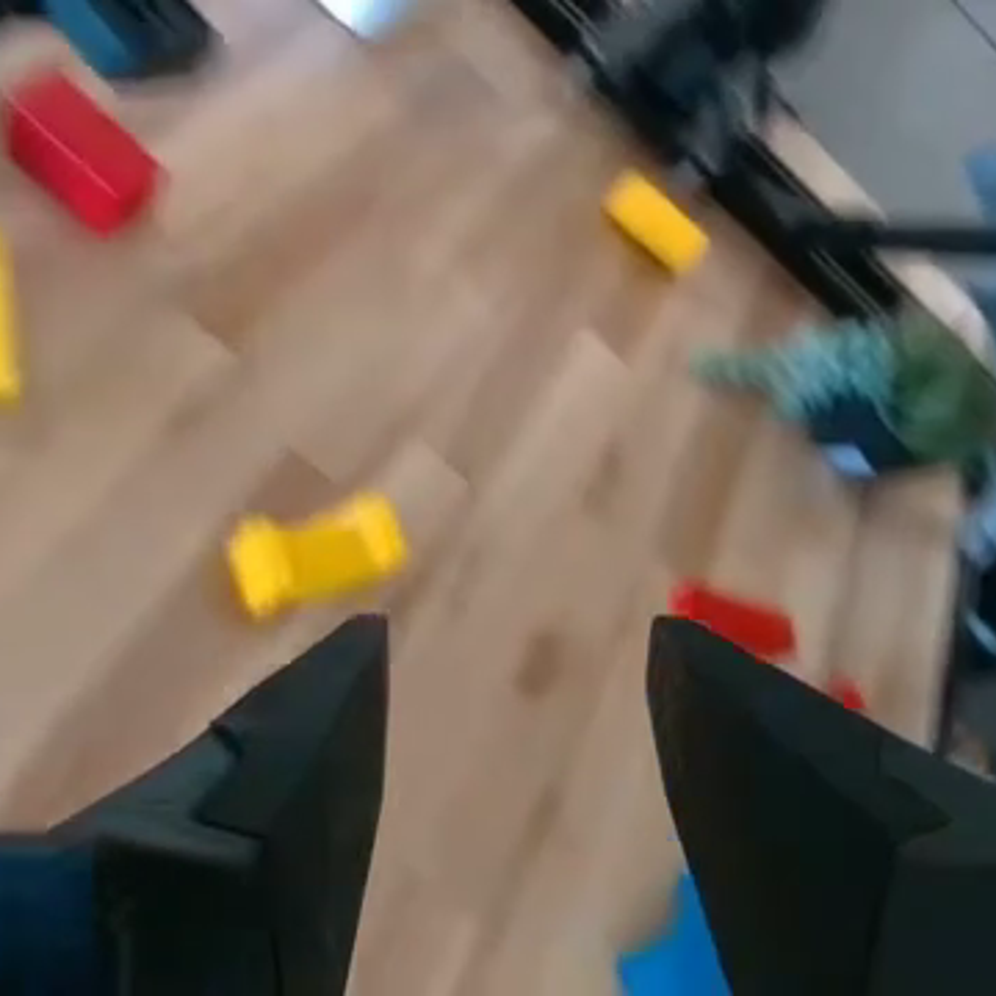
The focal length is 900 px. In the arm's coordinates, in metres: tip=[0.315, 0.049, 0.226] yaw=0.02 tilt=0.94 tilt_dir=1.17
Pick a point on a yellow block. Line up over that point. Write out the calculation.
Yellow block: at (314, 557)
Spot straight below the gripper: (127, 860)
Error right in the picture: about 0.050 m
Error up in the picture: about 0.115 m
Picture right, in the arm's axes = (cos(yaw), sin(yaw)) = (cos(0.02), sin(0.02)) = (1.000, 0.020)
Picture up, in the arm's axes = (-sin(yaw), cos(yaw)) = (-0.020, 1.000)
Move = error right * picture right + error up * picture up = 0.050 * (1.000, 0.020) + 0.115 * (-0.020, 1.000) = (0.048, 0.116) m
New position = tip + move = (0.315, 0.049) + (0.048, 0.116) = (0.363, 0.165) m
Length of the move = sqrt(0.048^2 + 0.116^2) = 0.126 m
Lined up to begin with (within 0.02 m)? 0.126 >= 0.02, so no
